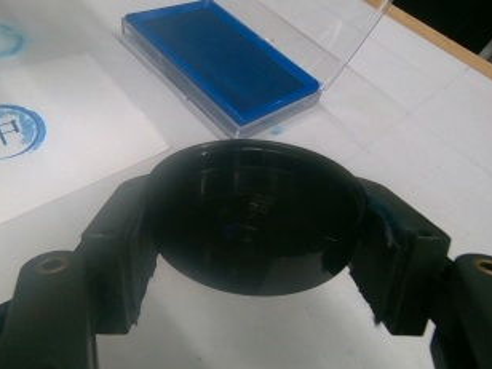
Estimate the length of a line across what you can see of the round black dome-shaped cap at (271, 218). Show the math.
Physical span ≈ 4.9 cm
Edge pixels: (147, 218), (361, 218)
Span in pixels = 361 − 147 = 214 px
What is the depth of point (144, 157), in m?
0.20
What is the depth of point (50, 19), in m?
0.26
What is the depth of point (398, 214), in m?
0.07
